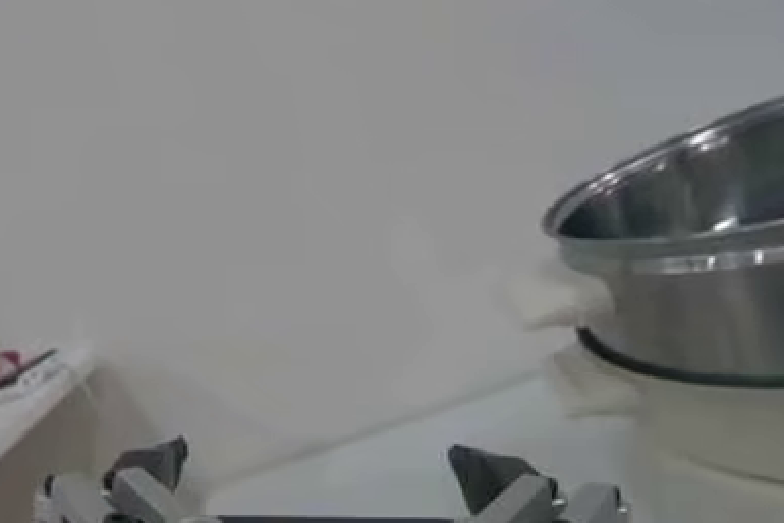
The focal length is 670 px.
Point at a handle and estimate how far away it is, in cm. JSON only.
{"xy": [561, 296], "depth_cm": 36.6}
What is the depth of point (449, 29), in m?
0.647
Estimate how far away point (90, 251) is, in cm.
74.5
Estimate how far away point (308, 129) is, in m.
0.686
